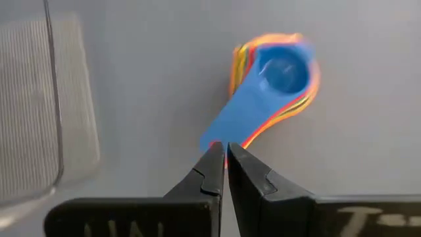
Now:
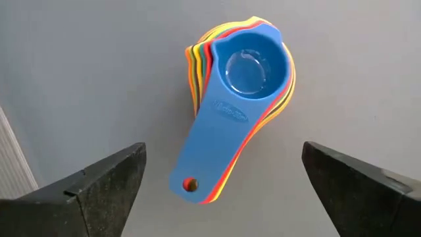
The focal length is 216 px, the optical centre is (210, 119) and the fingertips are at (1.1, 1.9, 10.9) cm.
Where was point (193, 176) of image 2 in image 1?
[218, 140]
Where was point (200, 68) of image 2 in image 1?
[242, 64]
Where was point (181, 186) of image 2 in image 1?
[208, 146]
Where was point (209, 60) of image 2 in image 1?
[250, 60]
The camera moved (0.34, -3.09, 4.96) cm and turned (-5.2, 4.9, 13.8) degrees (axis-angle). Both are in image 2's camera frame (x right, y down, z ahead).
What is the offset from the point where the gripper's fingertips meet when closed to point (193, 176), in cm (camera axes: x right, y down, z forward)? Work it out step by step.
Match in image 1: (218, 140)
Lens distortion: small
With the camera's turn undone = (218, 140) rotated by (5.2, -4.9, -13.8) degrees = (202, 120)
Disparity in y = 120 - 176 = -56 px
Pixels from centre = 120 - 119 = 1 px
Depth = (focal length * move down - pixels from centre * move ahead) / disparity = (216 * (-3.09) - 1 * 4.96) / (-56) = (-667.44 - 4.96) / (-56) = -672.4 / (-56) = 12.0 cm
Right of the camera = (x - centre x) * depth / focal length = (193 - 210) * 12.0 / 216 = -0.9 cm
Down from the camera = (y - centre y) * depth / focal length = (176 - 119) * 12.0 / 216 = 3.2 cm
From the fingertips = (right, down, depth) - fingertips = (-0.9, 3.2, 12.0) - (1.1, 1.9, 10.9) = (-2.0, 1.3, 1.1) cm
Between the fingers? maybe
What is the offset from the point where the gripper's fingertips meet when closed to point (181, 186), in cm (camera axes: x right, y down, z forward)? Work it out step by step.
Match in image 1: (208, 146)
Lens distortion: small
With the camera's turn undone = (208, 146) rotated by (5.2, -4.9, -13.8) degrees = (194, 128)
Disparity in y = 128 - 186 = -58 px
Pixels from centre = 128 - 119 = 9 px
Depth = (focal length * move down - pixels from centre * move ahead) / disparity = (216 * (-3.09) - 9 * 4.96) / (-58) = (-667.44 - 44.64) / (-58) = -712.08 / (-58) = 12.3 cm
Right of the camera = (x - centre x) * depth / focal length = (181 - 210) * 12.3 / 216 = -1.7 cm
Down from the camera = (y - centre y) * depth / focal length = (186 - 119) * 12.3 / 216 = 3.8 cm
From the fingertips = (right, down, depth) - fingertips = (-1.7, 3.8, 12.3) - (1.1, 1.9, 10.9) = (-2.8, 1.9, 1.4) cm
Between the fingers? no
